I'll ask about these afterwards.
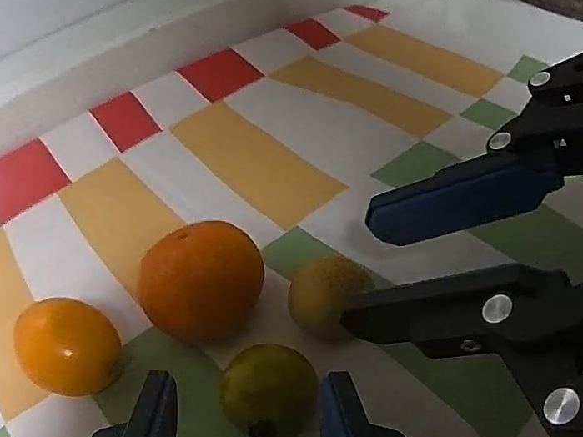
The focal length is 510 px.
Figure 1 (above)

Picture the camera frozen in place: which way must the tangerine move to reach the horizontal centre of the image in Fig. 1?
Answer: right
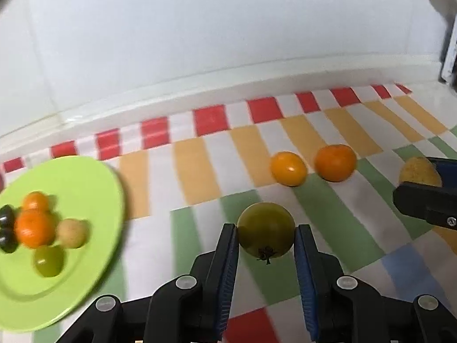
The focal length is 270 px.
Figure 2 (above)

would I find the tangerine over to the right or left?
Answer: right
